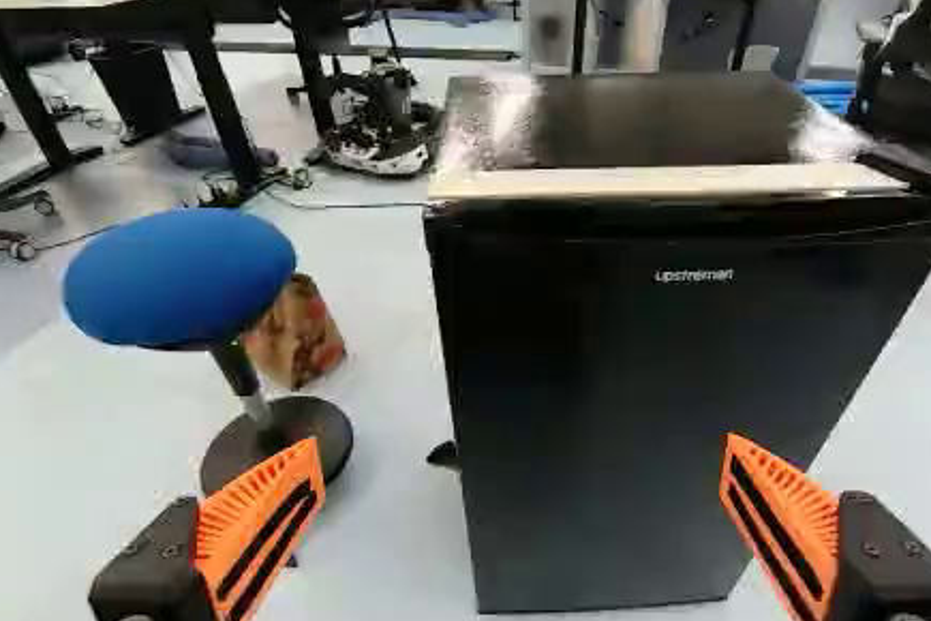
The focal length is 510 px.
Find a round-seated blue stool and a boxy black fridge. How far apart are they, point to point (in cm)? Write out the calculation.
Round-seated blue stool: pixel (180, 279), depth ≈ 70.6 cm
Boxy black fridge: pixel (647, 395), depth ≈ 54.6 cm
Difference in the image plane ≈ 62.3 cm
Depth difference = 70.6 − 54.6 = 16.0 cm
Straight-line distance = √(difference in the image plane² + depth difference²) = √(62.3² + 16.0²) = 64.3 cm
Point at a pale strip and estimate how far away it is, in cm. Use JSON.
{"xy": [668, 180], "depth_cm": 44.9}
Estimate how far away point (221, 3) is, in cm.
156.7
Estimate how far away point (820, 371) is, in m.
0.535
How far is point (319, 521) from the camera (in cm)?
104.1
